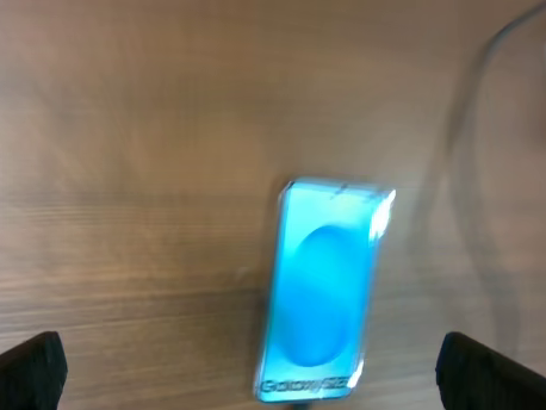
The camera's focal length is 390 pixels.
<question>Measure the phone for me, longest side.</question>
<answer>14.9 cm.</answer>
